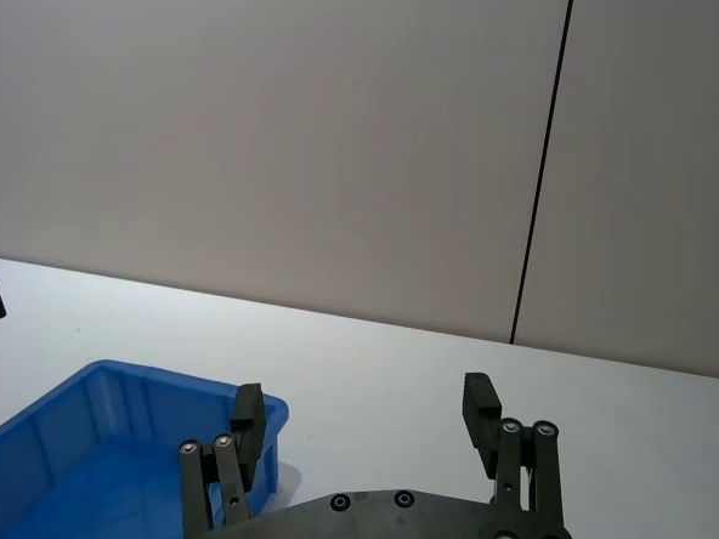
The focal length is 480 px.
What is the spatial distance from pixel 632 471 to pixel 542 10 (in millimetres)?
420

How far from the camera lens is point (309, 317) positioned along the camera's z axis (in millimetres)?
616

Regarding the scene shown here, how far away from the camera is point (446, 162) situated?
525 mm

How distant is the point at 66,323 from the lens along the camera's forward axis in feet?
1.907

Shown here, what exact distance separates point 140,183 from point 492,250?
0.467 metres

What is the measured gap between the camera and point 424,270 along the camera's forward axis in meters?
0.577

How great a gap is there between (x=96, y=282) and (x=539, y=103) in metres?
0.630

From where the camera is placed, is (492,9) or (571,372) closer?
(492,9)

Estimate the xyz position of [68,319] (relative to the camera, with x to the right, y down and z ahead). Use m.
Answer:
(-0.366, 0.064, 0.590)

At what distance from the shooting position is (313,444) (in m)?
0.414

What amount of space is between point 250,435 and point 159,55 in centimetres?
56.2

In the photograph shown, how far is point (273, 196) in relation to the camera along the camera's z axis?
0.595m

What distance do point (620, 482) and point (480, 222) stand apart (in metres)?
0.282

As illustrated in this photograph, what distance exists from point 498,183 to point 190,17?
0.399m

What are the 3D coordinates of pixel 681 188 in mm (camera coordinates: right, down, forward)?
(315, -79, 470)

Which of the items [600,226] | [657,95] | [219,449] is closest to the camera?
[219,449]

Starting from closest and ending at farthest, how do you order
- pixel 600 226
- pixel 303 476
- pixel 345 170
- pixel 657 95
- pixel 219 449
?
pixel 219 449, pixel 303 476, pixel 657 95, pixel 600 226, pixel 345 170

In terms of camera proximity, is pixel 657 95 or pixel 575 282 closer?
pixel 657 95

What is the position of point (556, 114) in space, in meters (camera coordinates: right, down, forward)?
(0.197, -0.155, 0.479)

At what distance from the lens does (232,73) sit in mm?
553

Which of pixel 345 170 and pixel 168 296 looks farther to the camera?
pixel 168 296

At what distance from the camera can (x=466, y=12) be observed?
469 mm

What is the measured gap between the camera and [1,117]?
0.658 metres
